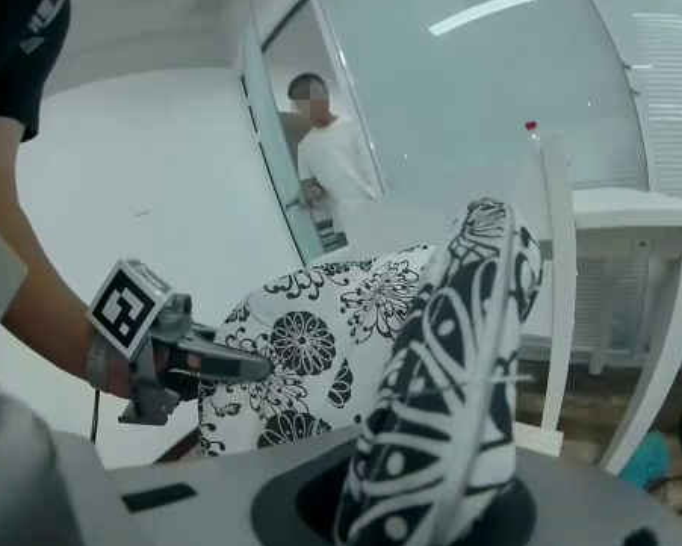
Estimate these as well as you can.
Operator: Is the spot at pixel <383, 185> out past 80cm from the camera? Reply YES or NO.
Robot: YES
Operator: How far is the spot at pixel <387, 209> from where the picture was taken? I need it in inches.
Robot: 14.3in
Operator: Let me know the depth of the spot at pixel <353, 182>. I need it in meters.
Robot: 1.204m
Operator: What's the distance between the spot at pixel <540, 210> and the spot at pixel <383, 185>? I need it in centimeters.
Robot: 101.1cm
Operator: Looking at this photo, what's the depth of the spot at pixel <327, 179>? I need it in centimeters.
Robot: 125.3cm
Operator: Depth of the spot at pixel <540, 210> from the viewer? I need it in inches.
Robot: 7.7in
